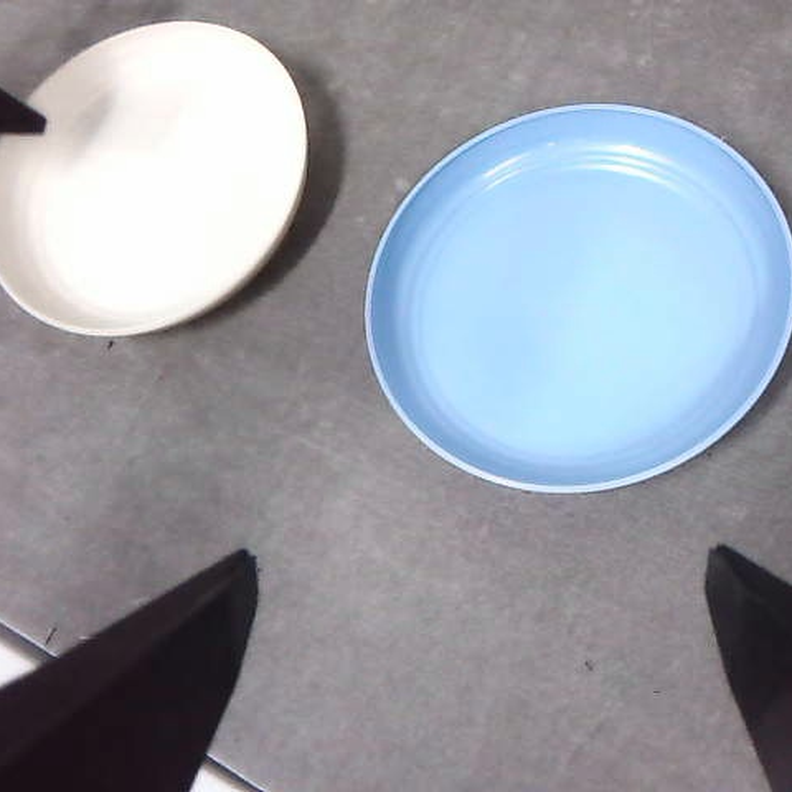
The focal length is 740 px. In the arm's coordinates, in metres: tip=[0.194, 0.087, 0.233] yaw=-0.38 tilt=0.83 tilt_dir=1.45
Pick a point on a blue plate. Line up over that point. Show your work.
Blue plate: pixel (583, 297)
Spot straight below the gripper: (618, 667)
Gap right in the picture ≈ -0.004 m
Gap up in the picture ≈ 0.173 m
Picture right, in the arm's axes = (cos(yaw), sin(yaw)) = (cos(-0.38), sin(-0.38)) = (0.929, -0.371)
Picture up, in the arm's axes = (-sin(yaw), cos(yaw)) = (0.371, 0.929)
Move = gap right × picture right + gap up × picture up = -0.004 × (0.929, -0.371) + 0.173 × (0.371, 0.929) = (0.060, 0.162) m
Target = tip + move = (0.194, 0.087) + (0.060, 0.162) = (0.254, 0.249) m
Distance to move = √(0.060² + 0.162²) = 0.173 m
Lined up before moving (within 0.02 m)? 0.173 ≥ 0.02, so no
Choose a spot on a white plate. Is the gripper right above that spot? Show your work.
White plate: pixel (147, 174)
Spot straight below the gripper: (618, 667)
Gap right in the picture ≈ -0.257 m
Gap up in the picture ≈ 0.281 m
Picture right, in the arm's axes = (cos(yaw), sin(yaw)) = (cos(-0.38), sin(-0.38)) = (0.929, -0.371)
Picture up, in the arm's axes = (-sin(yaw), cos(yaw)) = (0.371, 0.929)
Move = gap right × picture right + gap up × picture up = -0.257 × (0.929, -0.371) + 0.281 × (0.371, 0.929) = (-0.135, 0.356) m
Target = tip + move = (0.194, 0.087) + (-0.135, 0.356) = (0.059, 0.443) m
Distance to move = √((-0.135)² + 0.356²) = 0.381 m
Lined up (within 0.02 m)? 0.381 ≥ 0.02, so no
